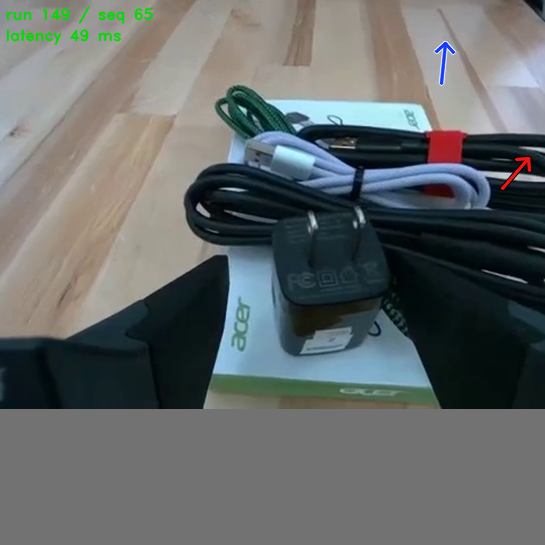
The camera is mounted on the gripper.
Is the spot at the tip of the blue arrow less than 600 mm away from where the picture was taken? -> Yes.
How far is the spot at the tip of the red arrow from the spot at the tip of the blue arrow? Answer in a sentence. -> I'd say 229 mm.
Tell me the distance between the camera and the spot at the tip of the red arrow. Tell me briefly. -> 149 mm from the camera.
